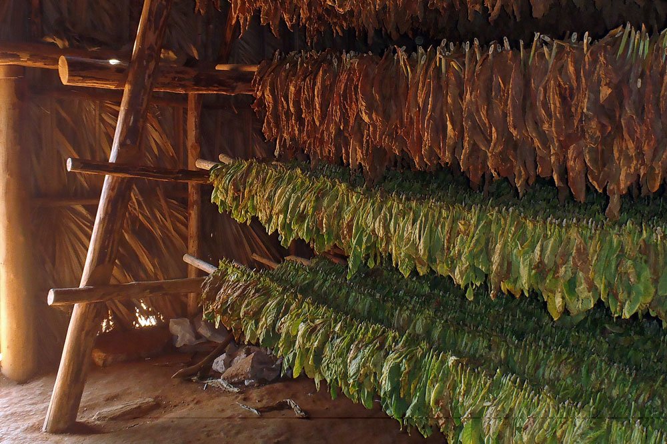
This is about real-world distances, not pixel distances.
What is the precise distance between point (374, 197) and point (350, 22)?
117 centimetres

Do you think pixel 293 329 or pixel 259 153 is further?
pixel 259 153

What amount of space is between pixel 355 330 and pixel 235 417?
178 centimetres

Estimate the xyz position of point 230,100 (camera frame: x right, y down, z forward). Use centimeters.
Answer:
(-99, -117, 536)

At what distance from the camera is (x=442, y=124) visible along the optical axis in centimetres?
189

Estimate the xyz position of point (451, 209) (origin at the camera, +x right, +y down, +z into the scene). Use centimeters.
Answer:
(43, -4, 201)

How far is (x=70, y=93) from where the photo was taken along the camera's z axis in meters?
4.64

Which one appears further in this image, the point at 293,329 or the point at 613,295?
the point at 293,329

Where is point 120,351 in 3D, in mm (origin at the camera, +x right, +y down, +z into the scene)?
(-1841, 1121, 4820)

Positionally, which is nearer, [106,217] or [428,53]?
[428,53]

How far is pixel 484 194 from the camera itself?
2.30m

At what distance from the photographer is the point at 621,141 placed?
1506 mm

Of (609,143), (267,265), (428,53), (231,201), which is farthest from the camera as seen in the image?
(267,265)

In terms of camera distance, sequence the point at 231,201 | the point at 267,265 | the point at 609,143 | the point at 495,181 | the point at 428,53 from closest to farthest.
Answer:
the point at 609,143 < the point at 428,53 < the point at 495,181 < the point at 231,201 < the point at 267,265

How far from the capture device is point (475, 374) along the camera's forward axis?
204 cm

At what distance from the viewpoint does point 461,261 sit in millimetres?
1900

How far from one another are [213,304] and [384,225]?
1619 mm

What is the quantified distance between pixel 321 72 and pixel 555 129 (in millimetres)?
1219

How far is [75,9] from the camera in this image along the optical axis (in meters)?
4.56

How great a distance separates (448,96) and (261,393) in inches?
126

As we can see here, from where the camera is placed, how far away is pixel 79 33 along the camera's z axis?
14.9 ft

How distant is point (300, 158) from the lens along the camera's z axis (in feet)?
10.4

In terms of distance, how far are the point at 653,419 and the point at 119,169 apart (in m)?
2.98
